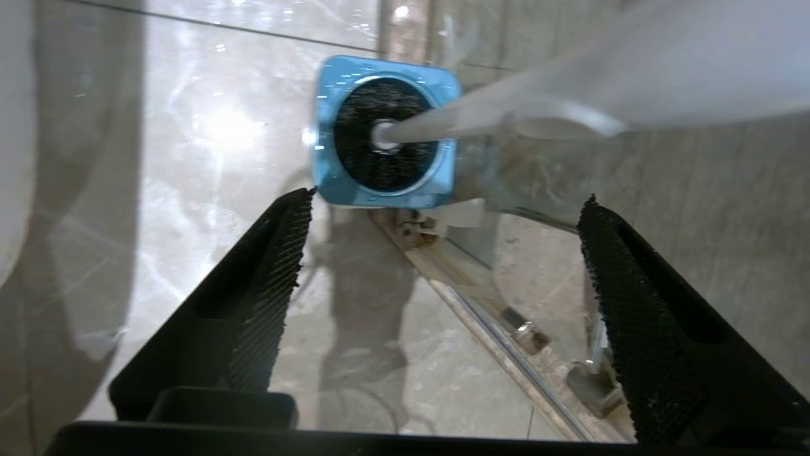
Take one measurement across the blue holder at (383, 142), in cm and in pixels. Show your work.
Physical span: about 10.0 cm
Opposite edges: (379, 208), (389, 61)
Apparent span = sqrt((389 - 379)^2 + (208 - 61)^2) = 147 px
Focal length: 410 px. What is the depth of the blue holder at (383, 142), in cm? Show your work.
Distance from the camera = focal length * physical span / apparent span = 410 * 10.0 / 147 = 27.9 cm
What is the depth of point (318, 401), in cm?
49.2
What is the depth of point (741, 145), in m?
0.538
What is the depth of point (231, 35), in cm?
39.4
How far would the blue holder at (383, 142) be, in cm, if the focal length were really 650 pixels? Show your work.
Distance from the camera = focal length * physical span / apparent span = 650 * 10.0 / 147 = 44.2 cm
